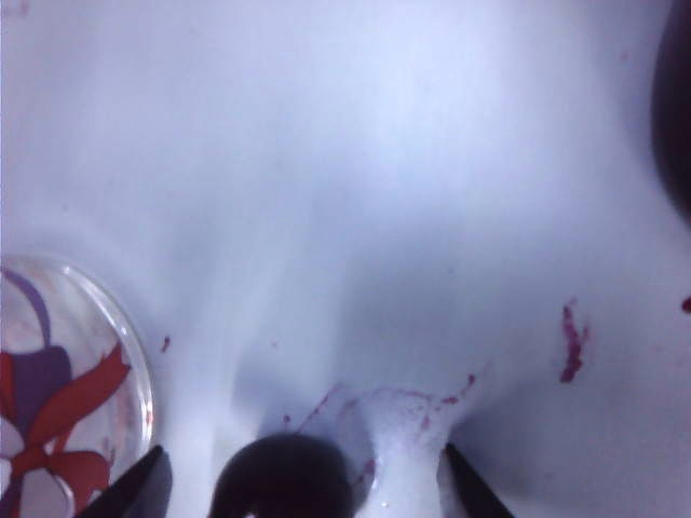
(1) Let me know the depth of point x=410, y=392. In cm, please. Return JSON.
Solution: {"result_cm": 10.8}
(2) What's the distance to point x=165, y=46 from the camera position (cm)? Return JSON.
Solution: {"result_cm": 11.4}
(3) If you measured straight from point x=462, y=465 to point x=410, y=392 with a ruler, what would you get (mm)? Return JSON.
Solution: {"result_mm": 18}
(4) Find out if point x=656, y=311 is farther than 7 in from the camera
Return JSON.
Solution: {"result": false}
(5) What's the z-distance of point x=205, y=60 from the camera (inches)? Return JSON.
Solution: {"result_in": 4.4}
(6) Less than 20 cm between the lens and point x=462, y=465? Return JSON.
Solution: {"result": true}
